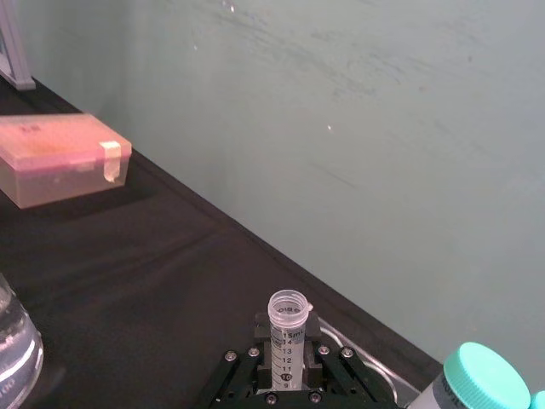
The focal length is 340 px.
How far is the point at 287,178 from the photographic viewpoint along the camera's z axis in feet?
2.524

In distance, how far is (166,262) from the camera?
0.320 m

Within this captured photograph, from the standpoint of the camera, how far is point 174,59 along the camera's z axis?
828mm

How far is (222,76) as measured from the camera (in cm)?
77.4

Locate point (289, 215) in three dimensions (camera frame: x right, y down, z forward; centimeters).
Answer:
(4.4, 2.4, 79.7)

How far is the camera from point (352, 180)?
2.267ft

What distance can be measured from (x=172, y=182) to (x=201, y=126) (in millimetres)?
453

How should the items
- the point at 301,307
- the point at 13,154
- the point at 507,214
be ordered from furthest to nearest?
1. the point at 507,214
2. the point at 13,154
3. the point at 301,307

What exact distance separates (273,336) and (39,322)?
18.8cm

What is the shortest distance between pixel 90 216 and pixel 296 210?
51.0 cm

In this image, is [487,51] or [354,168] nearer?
[487,51]

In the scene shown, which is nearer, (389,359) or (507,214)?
(389,359)

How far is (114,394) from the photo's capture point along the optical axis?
21.2 centimetres

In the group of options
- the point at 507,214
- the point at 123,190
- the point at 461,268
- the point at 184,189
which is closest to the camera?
the point at 123,190

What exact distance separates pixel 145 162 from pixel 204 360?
286mm

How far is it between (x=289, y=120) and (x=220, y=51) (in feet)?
0.752

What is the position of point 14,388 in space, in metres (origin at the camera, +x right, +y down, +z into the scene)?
(-0.134, 0.096, 0.175)

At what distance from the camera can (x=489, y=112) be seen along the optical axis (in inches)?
20.89

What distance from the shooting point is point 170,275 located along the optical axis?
1.012 ft

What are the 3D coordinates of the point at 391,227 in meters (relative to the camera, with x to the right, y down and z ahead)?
(0.243, 0.046, 0.678)

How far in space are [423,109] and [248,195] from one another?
44.0 cm

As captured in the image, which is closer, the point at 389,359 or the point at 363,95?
the point at 389,359

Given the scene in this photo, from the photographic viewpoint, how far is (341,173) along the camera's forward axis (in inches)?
27.52
